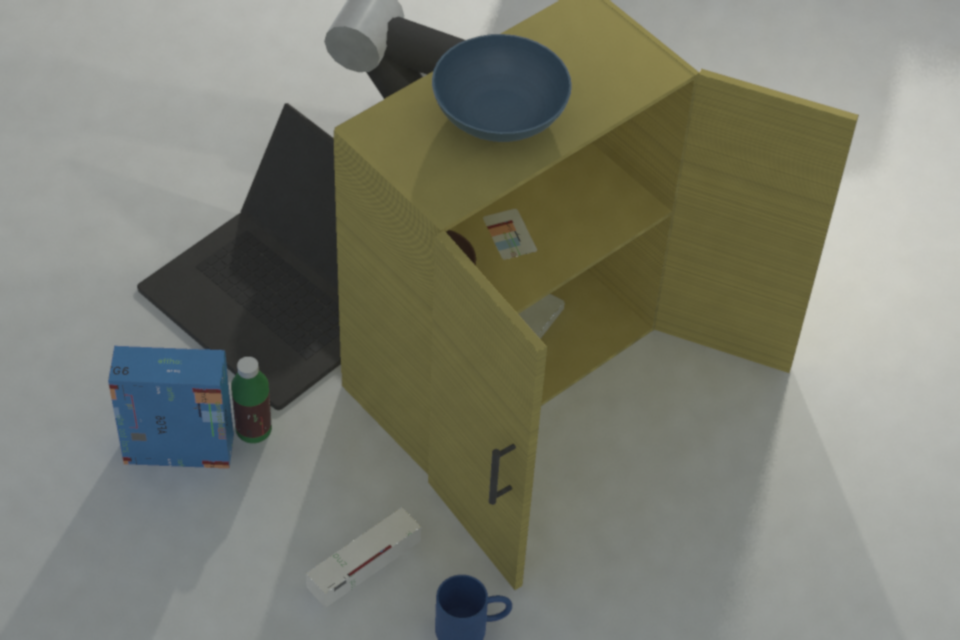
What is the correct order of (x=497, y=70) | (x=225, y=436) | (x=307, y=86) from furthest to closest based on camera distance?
(x=307, y=86) → (x=225, y=436) → (x=497, y=70)

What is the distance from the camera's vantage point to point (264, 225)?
10.661ft

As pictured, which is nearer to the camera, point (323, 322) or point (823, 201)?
point (823, 201)

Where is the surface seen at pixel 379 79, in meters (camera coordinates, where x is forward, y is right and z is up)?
(3.180, -0.161, 0.386)

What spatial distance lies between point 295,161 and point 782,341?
82.7cm

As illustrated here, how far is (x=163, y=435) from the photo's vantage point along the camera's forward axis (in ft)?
9.549

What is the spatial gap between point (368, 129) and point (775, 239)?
65.6 centimetres

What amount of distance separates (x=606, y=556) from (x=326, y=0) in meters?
1.256

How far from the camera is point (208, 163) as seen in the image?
11.007 ft

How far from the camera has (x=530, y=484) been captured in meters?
2.652

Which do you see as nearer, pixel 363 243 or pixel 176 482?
pixel 363 243

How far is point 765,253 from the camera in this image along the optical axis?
9.627 feet

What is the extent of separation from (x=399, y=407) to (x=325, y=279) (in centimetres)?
34.7

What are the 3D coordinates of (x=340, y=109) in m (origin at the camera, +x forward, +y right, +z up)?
(3.444, -0.242, 0.366)

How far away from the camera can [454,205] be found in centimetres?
255.2

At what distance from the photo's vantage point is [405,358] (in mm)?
2824

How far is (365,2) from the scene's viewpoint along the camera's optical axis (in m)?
3.130
